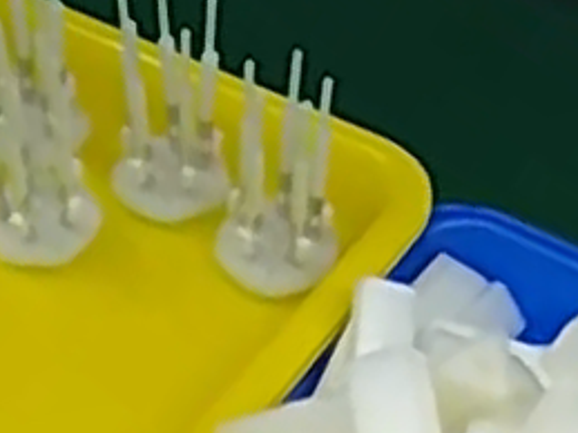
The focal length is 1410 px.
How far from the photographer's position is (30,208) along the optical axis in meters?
0.44

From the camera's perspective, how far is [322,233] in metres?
0.45

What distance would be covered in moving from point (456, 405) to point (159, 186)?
15.8 centimetres

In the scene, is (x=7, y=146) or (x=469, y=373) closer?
(x=469, y=373)

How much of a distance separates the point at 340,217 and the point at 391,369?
0.12 m

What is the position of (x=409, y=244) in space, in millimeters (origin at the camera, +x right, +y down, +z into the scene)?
(37, 9, 437)

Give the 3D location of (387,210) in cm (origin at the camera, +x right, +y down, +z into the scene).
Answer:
(3.0, -0.2, 44.0)

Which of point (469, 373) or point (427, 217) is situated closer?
point (469, 373)

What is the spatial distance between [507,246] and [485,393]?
11.5 cm

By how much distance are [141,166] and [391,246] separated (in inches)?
3.41

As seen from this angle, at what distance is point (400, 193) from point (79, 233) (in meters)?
0.10

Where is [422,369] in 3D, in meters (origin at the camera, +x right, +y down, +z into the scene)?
(0.032, 0.036, 0.336)

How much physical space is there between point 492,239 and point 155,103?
0.388 feet

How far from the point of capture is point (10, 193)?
437 millimetres

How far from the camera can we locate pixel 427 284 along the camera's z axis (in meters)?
0.44

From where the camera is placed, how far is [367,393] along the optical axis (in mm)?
331

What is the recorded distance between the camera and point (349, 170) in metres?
0.44

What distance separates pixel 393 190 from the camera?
0.44 meters

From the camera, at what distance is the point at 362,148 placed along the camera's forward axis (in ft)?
1.45

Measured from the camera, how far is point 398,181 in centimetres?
44.3
